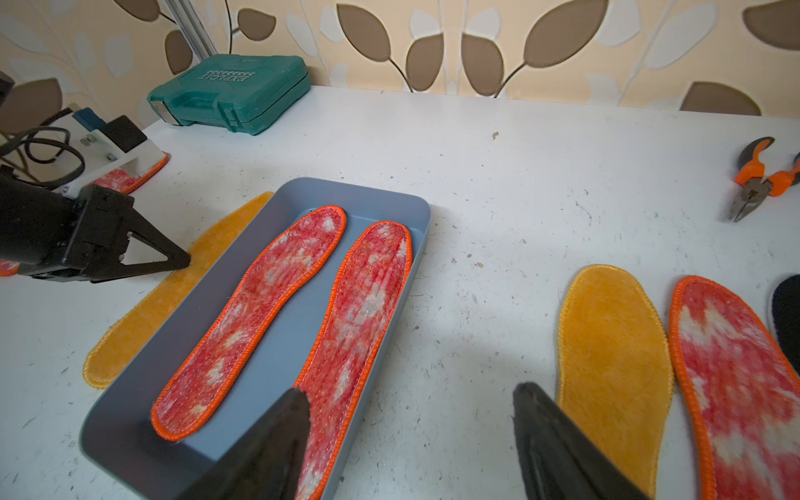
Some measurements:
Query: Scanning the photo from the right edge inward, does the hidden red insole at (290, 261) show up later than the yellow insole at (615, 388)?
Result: Yes
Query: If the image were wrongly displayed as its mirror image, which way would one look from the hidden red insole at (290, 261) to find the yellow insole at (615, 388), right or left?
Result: Left
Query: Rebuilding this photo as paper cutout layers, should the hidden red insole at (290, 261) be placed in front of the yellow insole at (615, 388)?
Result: No
